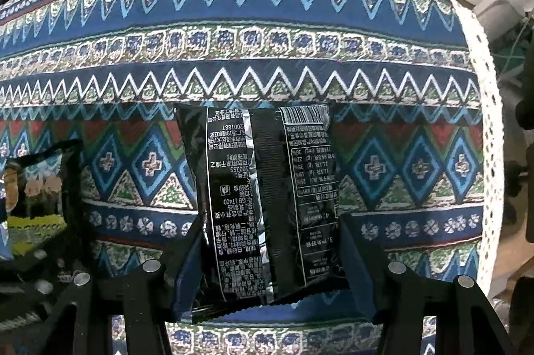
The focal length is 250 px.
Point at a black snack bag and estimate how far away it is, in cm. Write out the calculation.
Location: (263, 167)
Opposite edges: (199, 212), (337, 200)
Span in the image = sqrt((337 - 199)^2 + (212 - 200)^2) = 139 px
Actual span ≈ 6.0 cm
Distance = focal length * actual span / span in the image = 250 * 6.0 / 139 = 10.8 cm
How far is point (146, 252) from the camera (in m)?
0.140
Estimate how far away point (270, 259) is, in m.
0.099
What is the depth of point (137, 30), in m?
0.151
